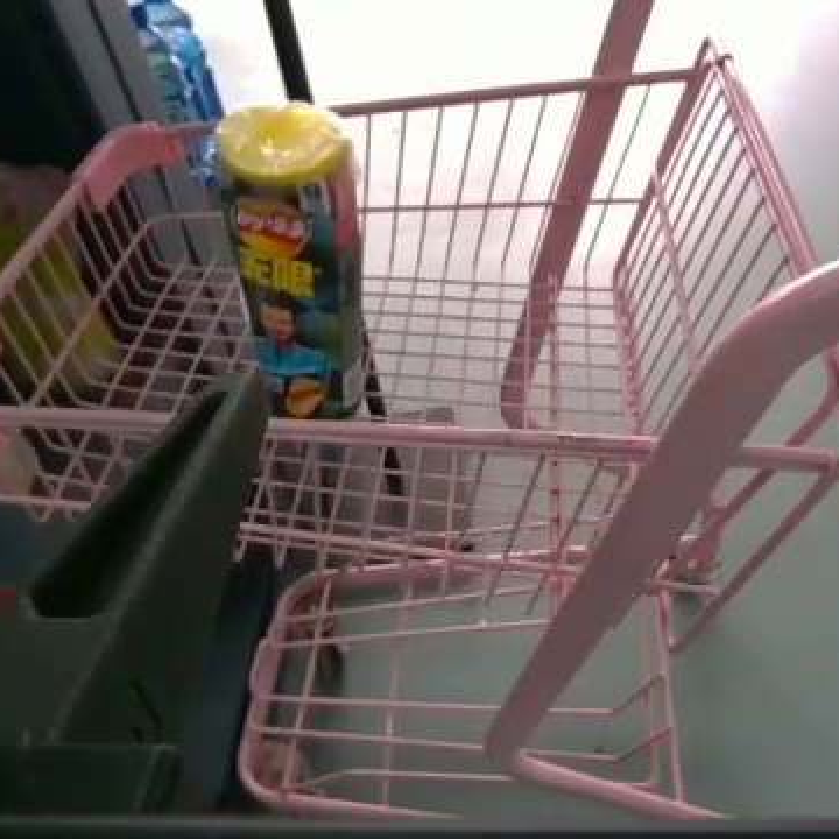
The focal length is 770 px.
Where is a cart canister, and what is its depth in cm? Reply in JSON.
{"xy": [285, 159], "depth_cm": 38.2}
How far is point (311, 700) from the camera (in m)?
0.912
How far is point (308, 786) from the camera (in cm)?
83.2
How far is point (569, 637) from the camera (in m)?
0.386
